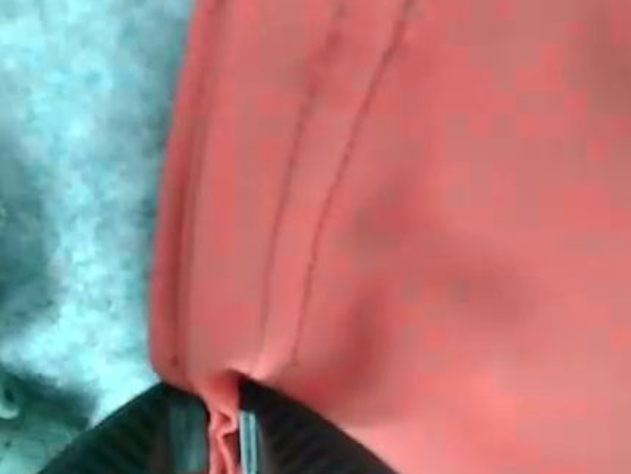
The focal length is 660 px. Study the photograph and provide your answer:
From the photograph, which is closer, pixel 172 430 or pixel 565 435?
pixel 172 430

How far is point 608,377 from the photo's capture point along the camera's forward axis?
133mm

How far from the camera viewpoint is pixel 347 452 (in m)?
0.10

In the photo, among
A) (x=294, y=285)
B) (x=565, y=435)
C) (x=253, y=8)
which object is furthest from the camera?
(x=565, y=435)

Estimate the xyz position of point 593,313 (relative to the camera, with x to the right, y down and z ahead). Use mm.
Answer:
(51, 14, 126)

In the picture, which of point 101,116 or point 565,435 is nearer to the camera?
point 101,116

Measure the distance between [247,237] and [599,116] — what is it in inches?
2.33

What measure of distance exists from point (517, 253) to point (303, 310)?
0.127ft

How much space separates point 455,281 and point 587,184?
26 millimetres

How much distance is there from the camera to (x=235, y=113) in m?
0.10

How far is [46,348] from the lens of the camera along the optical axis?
0.13m

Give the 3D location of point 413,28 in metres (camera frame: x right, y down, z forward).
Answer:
(0.014, -0.031, 0.103)

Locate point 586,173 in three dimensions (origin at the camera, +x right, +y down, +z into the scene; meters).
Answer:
(0.044, -0.010, 0.115)

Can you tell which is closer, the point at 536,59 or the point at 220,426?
the point at 536,59

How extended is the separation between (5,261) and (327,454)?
0.224 ft

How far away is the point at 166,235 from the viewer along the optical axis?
0.11m

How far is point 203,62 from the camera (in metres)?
0.10

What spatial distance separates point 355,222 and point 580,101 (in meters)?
0.04

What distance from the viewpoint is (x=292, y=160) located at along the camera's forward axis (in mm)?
108

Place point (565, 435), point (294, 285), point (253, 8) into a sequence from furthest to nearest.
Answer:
point (565, 435) → point (294, 285) → point (253, 8)

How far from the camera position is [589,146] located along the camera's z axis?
11.3cm

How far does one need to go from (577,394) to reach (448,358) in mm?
27

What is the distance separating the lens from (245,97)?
10.3 cm
